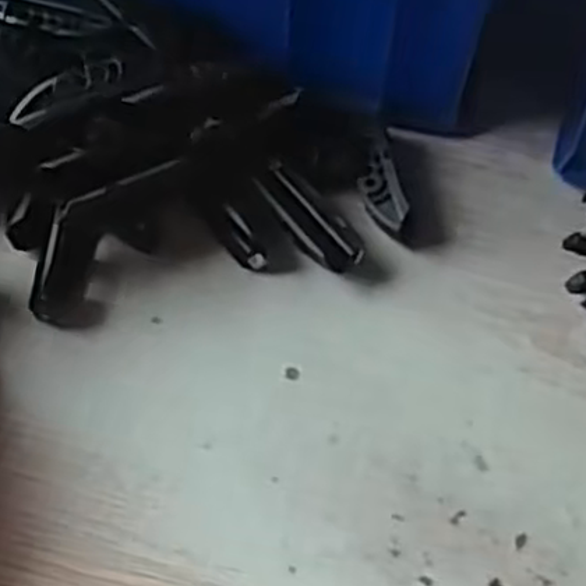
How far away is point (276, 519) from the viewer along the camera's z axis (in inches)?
15.08

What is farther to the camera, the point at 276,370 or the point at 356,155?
the point at 356,155

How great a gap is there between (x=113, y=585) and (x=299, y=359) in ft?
0.400

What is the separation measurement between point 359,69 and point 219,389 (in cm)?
17.1

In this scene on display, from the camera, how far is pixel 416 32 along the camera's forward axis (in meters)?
0.446

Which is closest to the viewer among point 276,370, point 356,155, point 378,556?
point 378,556

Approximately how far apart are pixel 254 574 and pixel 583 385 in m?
0.159

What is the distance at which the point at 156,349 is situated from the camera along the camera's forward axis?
42.4cm

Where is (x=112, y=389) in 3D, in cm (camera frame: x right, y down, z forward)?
(-7.8, 4.2, 41.0)

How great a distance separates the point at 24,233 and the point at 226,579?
182 millimetres

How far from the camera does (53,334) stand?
16.60 inches

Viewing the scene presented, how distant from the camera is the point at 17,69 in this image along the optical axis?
1.432 feet

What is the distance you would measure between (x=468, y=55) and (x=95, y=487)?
25.7cm

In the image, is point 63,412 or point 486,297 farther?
point 486,297

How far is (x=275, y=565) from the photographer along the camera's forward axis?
1.223ft

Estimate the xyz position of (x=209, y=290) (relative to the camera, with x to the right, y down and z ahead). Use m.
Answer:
(-0.039, -0.001, 0.442)

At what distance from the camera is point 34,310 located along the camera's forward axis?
423mm

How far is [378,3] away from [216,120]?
92 millimetres

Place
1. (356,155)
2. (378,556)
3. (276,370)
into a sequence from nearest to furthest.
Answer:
(378,556) → (276,370) → (356,155)

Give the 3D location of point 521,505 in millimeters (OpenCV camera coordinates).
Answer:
(86, 81, 392)

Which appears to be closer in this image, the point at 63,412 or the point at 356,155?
the point at 63,412

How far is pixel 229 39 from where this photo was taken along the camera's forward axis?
0.456 meters

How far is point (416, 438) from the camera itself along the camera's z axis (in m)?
0.404
